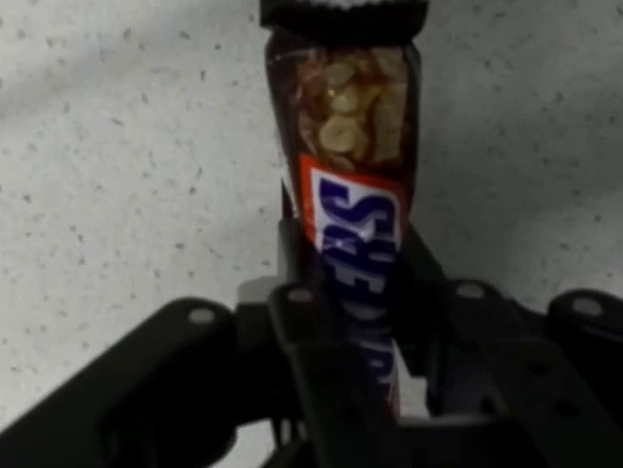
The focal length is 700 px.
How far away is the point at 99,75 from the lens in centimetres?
18.9

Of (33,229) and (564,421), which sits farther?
(33,229)

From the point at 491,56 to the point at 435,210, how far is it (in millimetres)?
48

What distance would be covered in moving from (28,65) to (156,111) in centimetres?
3.8

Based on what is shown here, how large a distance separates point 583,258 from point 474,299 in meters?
0.116

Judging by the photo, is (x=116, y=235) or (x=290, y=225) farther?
(x=116, y=235)

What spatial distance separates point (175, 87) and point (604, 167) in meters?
0.128

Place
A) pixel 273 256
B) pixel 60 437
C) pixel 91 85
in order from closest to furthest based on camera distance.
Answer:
pixel 60 437 → pixel 91 85 → pixel 273 256

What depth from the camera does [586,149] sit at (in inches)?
8.40

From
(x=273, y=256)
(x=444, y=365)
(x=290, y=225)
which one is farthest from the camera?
(x=273, y=256)

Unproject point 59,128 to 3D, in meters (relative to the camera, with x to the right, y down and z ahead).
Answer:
(-0.074, -0.031, 0.195)

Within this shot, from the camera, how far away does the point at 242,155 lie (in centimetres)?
20.4

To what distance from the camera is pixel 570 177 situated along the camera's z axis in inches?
8.57

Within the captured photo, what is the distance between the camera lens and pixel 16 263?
0.216 m

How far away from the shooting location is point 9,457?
87 mm

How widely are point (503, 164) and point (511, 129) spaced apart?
0.43 inches

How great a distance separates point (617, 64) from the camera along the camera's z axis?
7.96 inches

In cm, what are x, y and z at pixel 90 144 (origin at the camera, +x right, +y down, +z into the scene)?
(-6.5, -2.6, 19.9)

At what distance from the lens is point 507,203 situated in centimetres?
22.0

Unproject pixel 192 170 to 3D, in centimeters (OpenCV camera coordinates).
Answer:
(-3.6, -1.9, 20.5)

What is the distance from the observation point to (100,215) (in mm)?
210

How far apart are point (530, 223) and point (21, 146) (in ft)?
0.513

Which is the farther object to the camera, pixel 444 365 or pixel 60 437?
pixel 444 365
